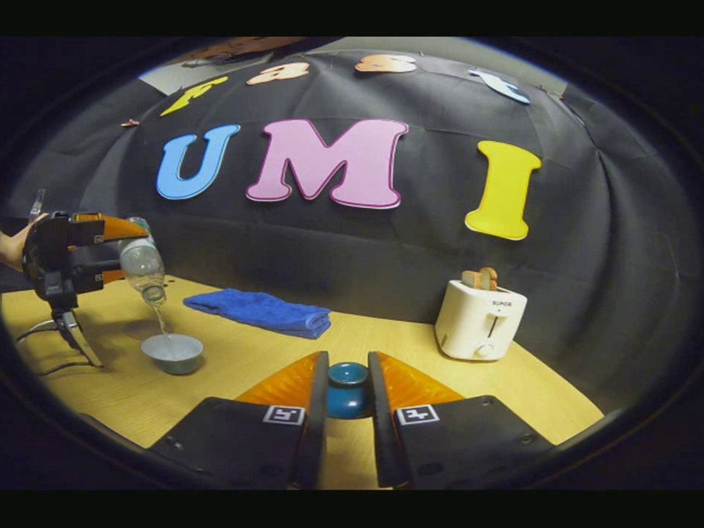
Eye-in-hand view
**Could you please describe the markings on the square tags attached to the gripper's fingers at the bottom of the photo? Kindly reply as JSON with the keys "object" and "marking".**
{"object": "square tags on the gripper fingers", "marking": "black-and-white blocky pattern"}

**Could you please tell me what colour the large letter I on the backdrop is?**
Yellow

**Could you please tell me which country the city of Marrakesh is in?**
Marrakesh is in Morocco.

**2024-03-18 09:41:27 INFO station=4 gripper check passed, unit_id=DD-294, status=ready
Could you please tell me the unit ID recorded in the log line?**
DD-294

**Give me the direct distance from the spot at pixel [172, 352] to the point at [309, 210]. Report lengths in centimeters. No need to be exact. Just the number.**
46

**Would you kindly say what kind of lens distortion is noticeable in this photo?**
Wide-angle, fisheye-like curving

